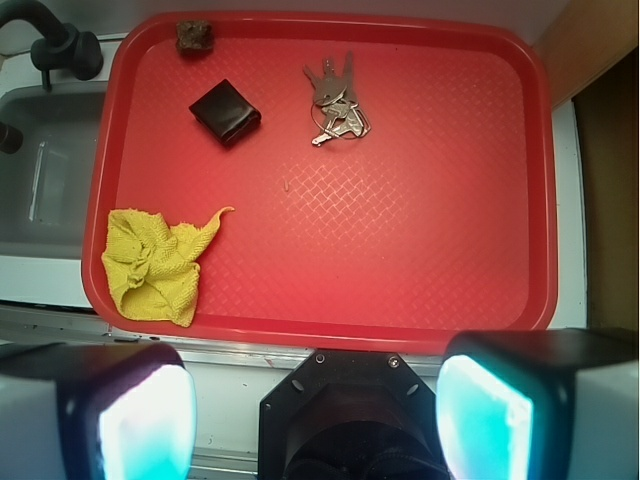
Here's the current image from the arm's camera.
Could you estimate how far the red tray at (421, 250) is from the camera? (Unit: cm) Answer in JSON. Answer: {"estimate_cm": 32.8}
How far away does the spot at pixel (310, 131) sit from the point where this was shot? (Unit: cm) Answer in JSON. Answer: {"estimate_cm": 34.0}
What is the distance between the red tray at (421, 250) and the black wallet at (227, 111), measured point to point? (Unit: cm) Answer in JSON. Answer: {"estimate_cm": 23.9}
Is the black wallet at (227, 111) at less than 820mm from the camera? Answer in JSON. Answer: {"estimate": true}
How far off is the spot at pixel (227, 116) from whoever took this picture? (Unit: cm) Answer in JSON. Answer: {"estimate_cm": 32.6}
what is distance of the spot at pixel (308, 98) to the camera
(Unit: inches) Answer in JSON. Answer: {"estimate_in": 13.5}
